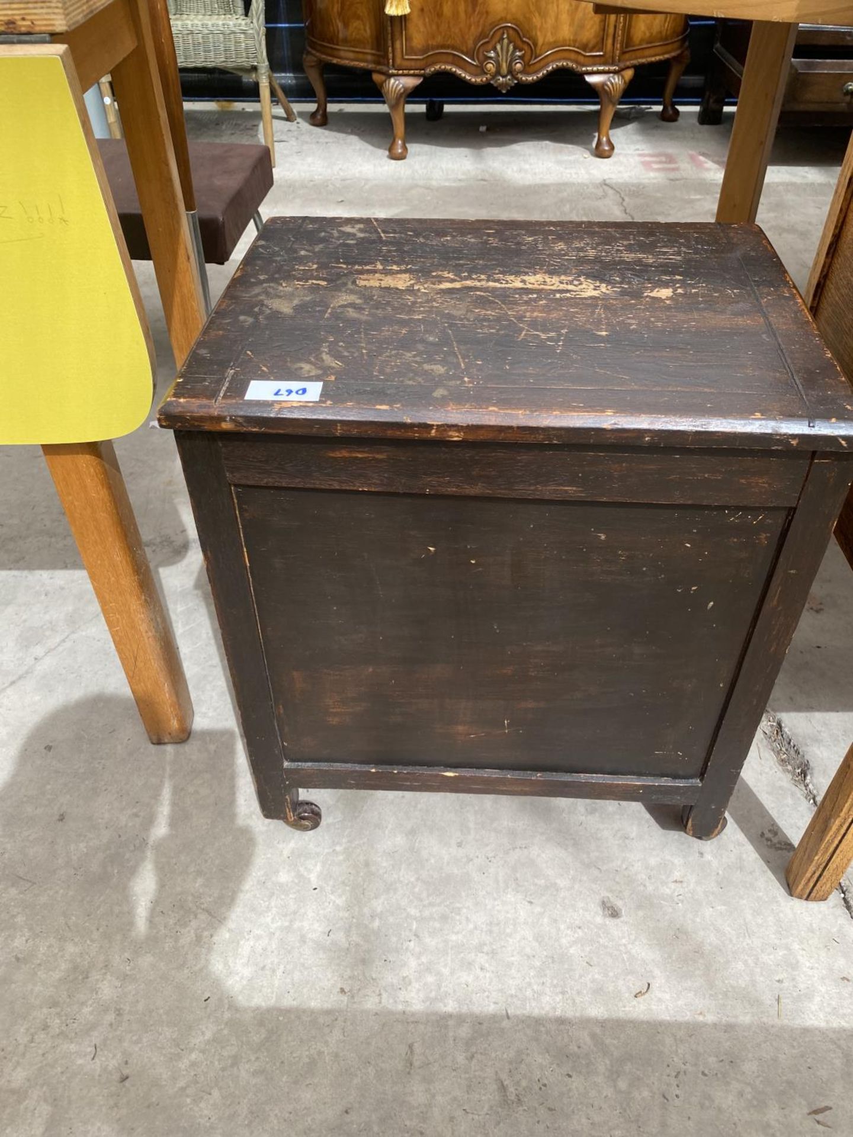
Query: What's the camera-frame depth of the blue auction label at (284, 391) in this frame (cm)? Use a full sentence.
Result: The camera is 97.4 centimetres from the blue auction label at (284, 391).
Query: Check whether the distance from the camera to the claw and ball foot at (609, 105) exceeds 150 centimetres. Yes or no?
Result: Yes
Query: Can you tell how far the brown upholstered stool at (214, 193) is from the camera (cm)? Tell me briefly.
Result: It's about 167.1 centimetres away.
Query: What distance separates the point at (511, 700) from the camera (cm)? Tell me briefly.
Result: It's 112.9 centimetres away.
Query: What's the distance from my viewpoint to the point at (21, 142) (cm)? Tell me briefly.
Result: Close to 94.1 centimetres.
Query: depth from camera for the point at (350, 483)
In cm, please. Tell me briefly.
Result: 99.3 centimetres.
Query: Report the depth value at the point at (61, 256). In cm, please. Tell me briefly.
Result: Looks like 99.6 centimetres.
